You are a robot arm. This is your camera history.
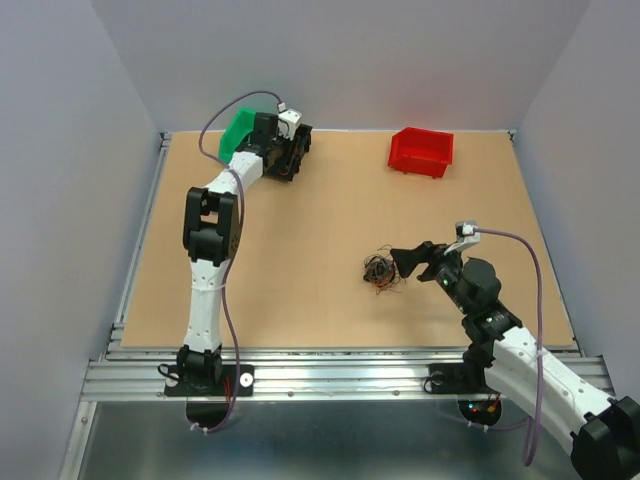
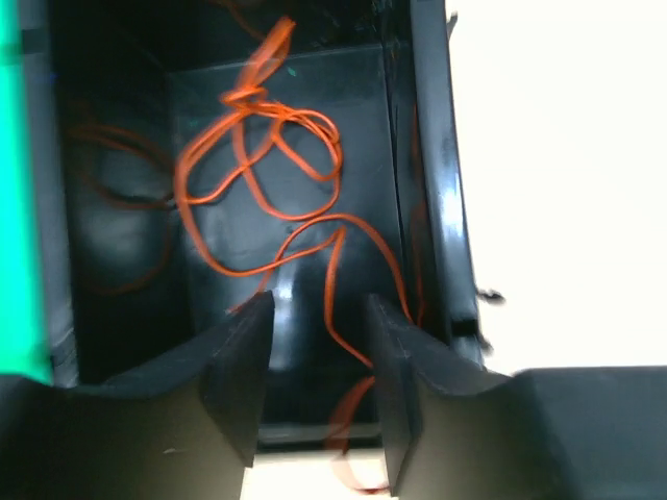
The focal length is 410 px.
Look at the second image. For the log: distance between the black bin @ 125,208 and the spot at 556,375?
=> 15 cm
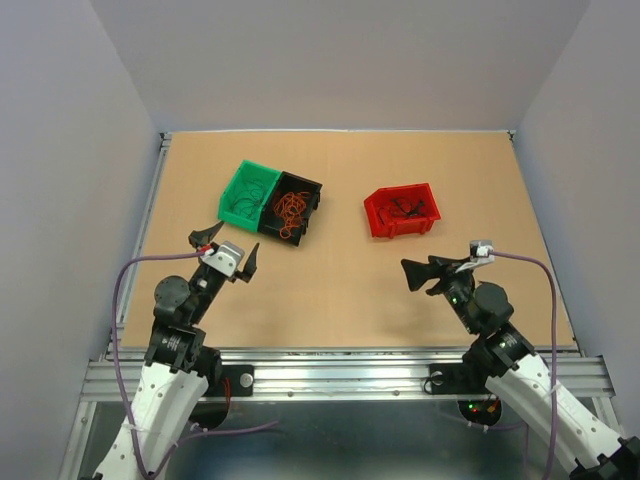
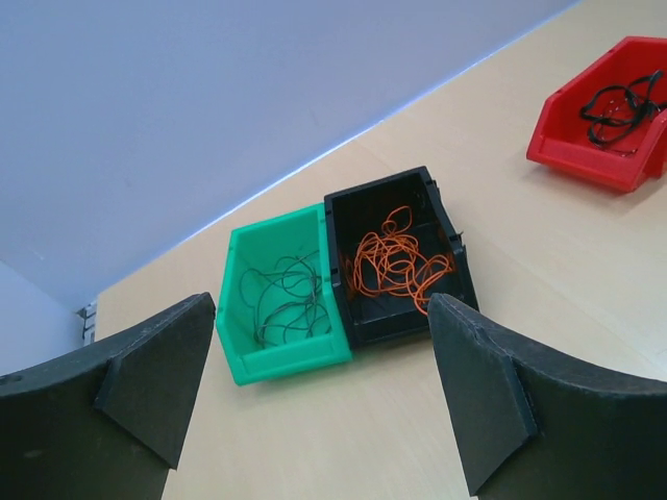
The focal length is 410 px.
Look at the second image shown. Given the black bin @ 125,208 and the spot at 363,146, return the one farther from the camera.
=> the spot at 363,146
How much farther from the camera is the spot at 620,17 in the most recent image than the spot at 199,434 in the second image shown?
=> 55 cm
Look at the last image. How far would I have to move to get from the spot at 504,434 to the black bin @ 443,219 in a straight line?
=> 30 cm
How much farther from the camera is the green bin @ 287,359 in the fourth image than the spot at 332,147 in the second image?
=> 21 cm
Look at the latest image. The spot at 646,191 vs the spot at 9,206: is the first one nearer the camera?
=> yes
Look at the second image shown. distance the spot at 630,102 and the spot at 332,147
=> 13 cm
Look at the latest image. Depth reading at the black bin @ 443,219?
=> 37 cm
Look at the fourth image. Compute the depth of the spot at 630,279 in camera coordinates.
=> 35 cm
